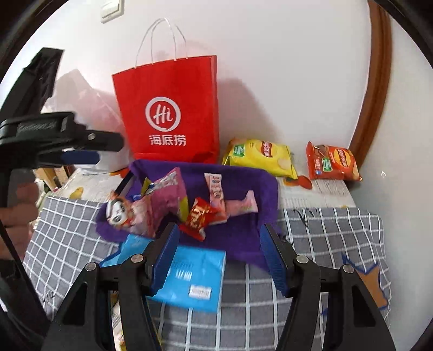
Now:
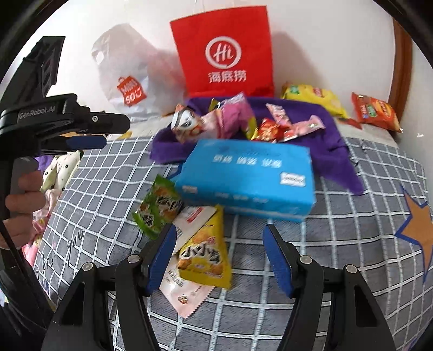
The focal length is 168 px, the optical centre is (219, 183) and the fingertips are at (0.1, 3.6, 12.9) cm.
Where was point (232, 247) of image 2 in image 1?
[161, 325]
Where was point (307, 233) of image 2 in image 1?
[221, 320]
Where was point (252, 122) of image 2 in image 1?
[183, 203]
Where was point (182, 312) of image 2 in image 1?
out of view
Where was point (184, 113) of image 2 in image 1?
[115, 205]
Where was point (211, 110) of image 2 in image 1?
[142, 196]
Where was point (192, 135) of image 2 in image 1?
[124, 227]
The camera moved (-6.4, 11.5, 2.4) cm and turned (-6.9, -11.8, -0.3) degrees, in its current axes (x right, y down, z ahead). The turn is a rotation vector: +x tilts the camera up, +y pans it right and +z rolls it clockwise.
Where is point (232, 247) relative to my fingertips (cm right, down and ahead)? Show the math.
Same point in image 1: (161, 325)
Lens distortion: too large to triangulate
Depth ≈ 18.5 cm
Right of the camera ≈ 1.5 cm
Down from the camera ≈ 7.5 cm
From the fingertips = (right, down, depth) - fingertips = (1.5, 7.5, 18.5) - (0.1, 3.6, 12.9) = (1.4, 3.9, 5.6) cm
Between the fingers? no
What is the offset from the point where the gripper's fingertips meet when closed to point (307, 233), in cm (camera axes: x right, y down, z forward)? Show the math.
Same point in image 1: (221, 320)
Lens distortion: too large to triangulate
Depth ≈ 17.8 cm
Right of the camera ≈ 10.7 cm
Down from the camera ≈ 6.2 cm
From the fingertips = (right, down, depth) - fingertips = (10.7, 6.2, 17.8) - (0.1, 3.6, 12.9) = (10.6, 2.6, 4.9) cm
Between the fingers? no
